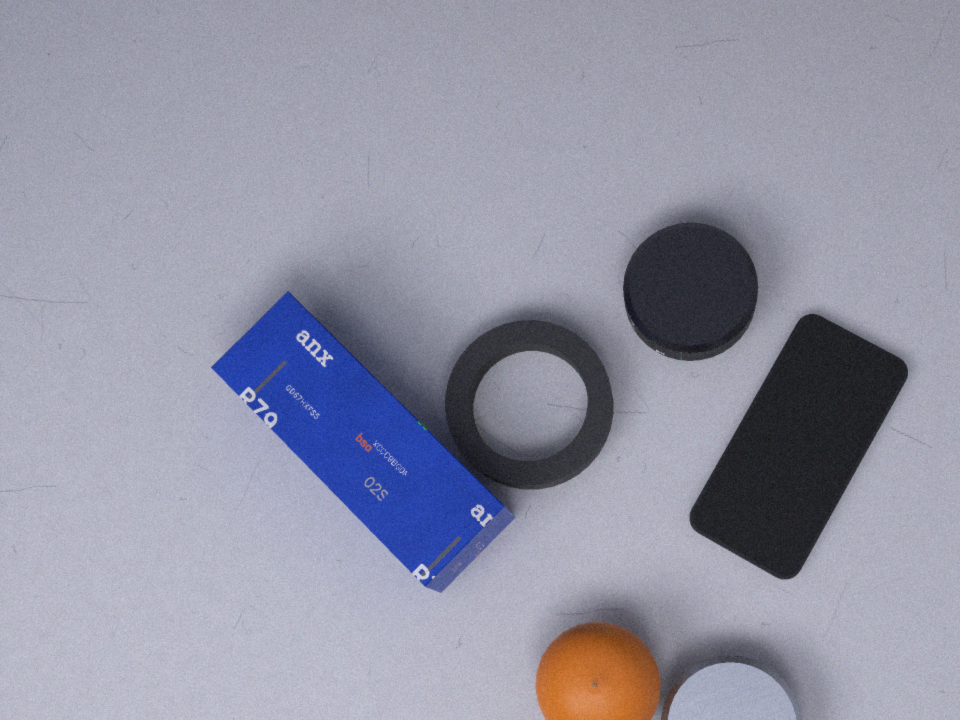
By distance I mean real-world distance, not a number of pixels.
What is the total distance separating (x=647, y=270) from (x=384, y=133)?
0.21 m

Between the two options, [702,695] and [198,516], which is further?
[198,516]

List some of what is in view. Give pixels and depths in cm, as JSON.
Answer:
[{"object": "can", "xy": [690, 291], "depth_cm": 104.4}]

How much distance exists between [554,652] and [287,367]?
24.0cm

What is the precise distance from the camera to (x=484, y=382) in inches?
42.71

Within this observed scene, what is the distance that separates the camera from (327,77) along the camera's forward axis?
3.737 ft

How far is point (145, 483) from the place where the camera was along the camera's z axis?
1099mm

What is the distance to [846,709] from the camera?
3.341 ft

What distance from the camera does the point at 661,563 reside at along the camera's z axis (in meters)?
1.05

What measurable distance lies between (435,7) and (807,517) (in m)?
0.43

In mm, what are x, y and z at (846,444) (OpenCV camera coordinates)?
(231, 53, 1041)

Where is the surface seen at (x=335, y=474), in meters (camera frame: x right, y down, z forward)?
(-0.089, 0.070, 1.014)

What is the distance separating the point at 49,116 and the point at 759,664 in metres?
0.61

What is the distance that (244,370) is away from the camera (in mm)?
1034

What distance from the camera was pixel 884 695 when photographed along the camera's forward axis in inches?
40.05

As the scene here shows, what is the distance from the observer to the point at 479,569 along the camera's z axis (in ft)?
3.48

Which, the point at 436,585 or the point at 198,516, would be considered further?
the point at 198,516
